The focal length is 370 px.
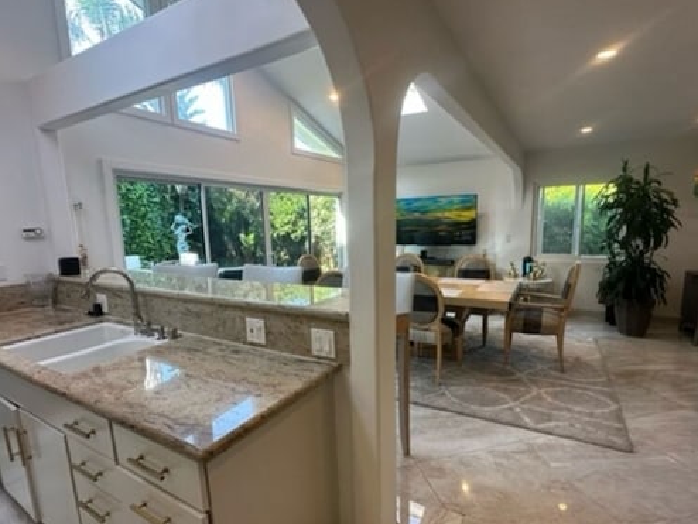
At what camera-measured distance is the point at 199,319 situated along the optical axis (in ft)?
6.01

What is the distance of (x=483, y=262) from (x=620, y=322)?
1.76 metres

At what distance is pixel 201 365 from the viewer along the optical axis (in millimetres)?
1516

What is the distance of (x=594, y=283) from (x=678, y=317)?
107 centimetres

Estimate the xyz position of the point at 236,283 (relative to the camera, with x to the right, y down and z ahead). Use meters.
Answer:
(-0.62, 0.12, 2.11)

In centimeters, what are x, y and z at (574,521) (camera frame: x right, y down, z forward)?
(106, 123, 167)

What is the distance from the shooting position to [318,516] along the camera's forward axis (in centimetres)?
145

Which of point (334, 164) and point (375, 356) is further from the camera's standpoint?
point (334, 164)

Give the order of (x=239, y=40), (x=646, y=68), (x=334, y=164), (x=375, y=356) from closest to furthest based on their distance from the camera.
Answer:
(x=375, y=356)
(x=239, y=40)
(x=646, y=68)
(x=334, y=164)

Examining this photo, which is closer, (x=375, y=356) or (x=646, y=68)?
(x=375, y=356)

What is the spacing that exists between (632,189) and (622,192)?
97 mm

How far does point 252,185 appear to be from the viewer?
5.17 meters

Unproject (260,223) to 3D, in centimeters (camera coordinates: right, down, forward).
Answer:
(-126, -53, 546)

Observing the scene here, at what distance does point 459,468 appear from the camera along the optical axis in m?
2.10

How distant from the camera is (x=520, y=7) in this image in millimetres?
2016

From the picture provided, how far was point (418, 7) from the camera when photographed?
5.40 ft

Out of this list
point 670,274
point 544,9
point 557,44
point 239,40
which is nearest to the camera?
point 239,40

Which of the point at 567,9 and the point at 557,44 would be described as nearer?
the point at 567,9

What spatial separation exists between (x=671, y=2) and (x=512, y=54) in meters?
0.83

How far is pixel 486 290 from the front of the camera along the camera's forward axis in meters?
3.66

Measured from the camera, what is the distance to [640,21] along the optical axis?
2228 millimetres

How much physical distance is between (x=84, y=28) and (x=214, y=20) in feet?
8.10

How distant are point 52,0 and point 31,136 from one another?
3.88 feet
